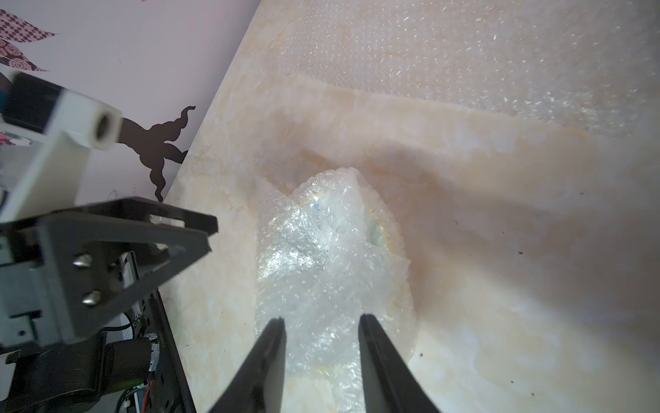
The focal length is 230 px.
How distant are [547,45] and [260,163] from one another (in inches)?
13.35

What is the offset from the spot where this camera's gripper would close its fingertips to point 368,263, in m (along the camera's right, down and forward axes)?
(0.030, -0.012, 0.059)

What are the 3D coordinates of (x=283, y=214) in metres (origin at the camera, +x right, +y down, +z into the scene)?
(-0.036, 0.011, 0.206)

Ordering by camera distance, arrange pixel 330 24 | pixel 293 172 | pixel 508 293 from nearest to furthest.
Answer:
pixel 508 293, pixel 293 172, pixel 330 24

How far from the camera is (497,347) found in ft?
0.504

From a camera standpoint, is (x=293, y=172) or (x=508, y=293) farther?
(x=293, y=172)

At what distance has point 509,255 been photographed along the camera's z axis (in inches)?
6.42

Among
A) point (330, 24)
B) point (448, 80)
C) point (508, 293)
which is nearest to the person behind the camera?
point (508, 293)

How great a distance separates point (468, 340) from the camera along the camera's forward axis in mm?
163

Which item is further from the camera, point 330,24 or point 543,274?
point 330,24

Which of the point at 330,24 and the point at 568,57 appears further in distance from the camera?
the point at 330,24

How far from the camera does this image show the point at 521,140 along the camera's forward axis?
17.6cm

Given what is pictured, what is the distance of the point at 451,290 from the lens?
0.177 m

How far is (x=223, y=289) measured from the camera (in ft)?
1.108

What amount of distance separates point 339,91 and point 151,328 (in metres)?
0.480

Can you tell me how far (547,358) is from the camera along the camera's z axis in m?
0.140

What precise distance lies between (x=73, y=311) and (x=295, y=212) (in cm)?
14.3

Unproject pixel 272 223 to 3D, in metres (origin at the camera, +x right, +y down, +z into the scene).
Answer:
(-0.046, 0.019, 0.210)

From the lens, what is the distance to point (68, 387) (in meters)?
0.274

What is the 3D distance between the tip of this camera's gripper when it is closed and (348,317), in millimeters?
66

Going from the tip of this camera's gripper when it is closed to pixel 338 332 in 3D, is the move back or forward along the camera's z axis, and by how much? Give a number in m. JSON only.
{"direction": "forward", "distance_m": 0.061}

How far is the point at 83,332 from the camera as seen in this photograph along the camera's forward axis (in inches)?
5.17

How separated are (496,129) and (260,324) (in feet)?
0.804

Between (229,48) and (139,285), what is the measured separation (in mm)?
597

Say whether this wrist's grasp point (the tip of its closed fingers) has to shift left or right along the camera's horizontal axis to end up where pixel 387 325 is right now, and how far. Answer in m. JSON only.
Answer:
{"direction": "right", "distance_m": 0.040}

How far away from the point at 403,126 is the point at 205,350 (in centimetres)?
37.5

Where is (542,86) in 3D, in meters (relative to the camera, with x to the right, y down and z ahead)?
(0.169, -0.082, 0.177)
